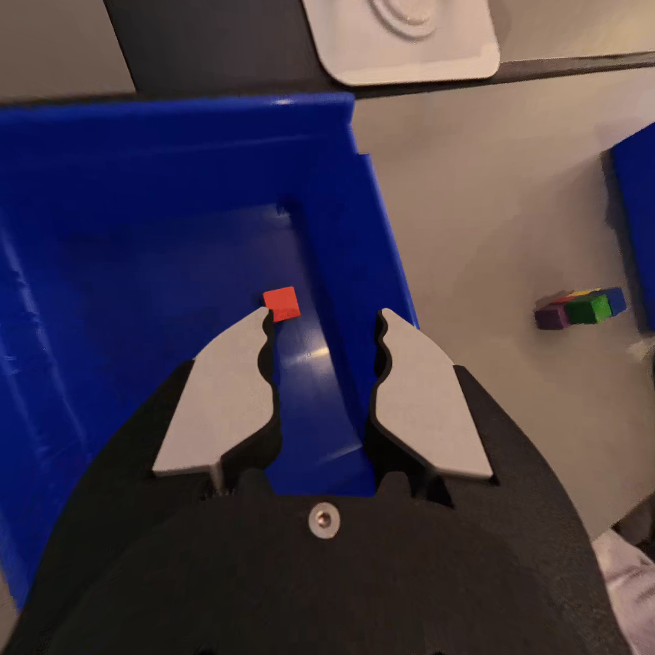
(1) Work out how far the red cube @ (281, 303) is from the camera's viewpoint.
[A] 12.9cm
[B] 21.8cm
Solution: B
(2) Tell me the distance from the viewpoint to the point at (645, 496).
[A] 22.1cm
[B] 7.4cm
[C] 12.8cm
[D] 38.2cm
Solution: D
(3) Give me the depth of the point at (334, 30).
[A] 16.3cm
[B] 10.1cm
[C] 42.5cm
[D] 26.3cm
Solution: D
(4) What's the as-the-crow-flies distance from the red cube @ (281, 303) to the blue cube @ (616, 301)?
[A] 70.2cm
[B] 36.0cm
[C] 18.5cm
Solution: B
